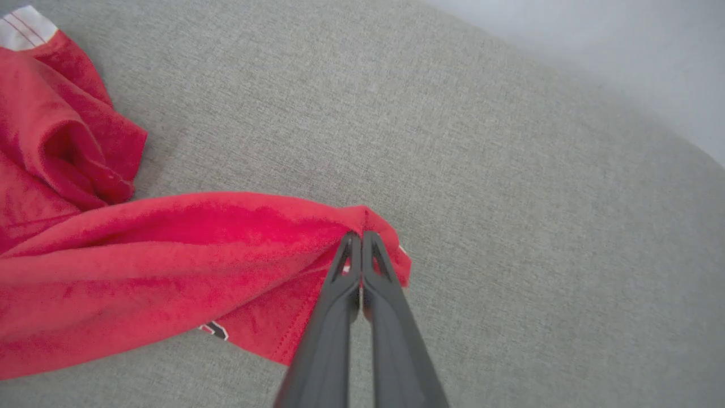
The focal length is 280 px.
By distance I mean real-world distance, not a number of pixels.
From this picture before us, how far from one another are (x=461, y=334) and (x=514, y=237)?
7.6 centimetres

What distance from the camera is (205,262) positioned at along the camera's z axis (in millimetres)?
122

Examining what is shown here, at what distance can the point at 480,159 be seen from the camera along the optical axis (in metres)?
0.207

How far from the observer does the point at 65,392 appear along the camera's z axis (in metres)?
0.138

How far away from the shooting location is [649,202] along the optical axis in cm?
23.1

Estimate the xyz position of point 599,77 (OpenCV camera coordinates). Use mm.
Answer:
(299, -157, 336)

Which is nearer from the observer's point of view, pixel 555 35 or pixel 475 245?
pixel 475 245

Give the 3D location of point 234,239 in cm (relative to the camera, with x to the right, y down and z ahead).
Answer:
(-5.8, 1.7, 13.1)

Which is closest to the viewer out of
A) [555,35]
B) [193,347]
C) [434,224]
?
[193,347]

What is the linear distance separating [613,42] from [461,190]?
0.921ft

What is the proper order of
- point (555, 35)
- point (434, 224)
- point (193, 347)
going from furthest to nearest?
point (555, 35)
point (434, 224)
point (193, 347)

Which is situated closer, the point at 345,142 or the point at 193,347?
the point at 193,347

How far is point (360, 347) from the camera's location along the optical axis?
0.160 meters

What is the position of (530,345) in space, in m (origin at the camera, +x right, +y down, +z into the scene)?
(0.112, 0.094, 0.181)

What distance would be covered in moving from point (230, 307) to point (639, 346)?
0.283m

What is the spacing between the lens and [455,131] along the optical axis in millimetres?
209

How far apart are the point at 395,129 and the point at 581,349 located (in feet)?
0.658

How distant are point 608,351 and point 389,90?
0.245m

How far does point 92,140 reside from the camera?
134 millimetres

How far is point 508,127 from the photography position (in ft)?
0.722

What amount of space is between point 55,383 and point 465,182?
26.8cm

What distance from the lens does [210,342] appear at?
154 mm
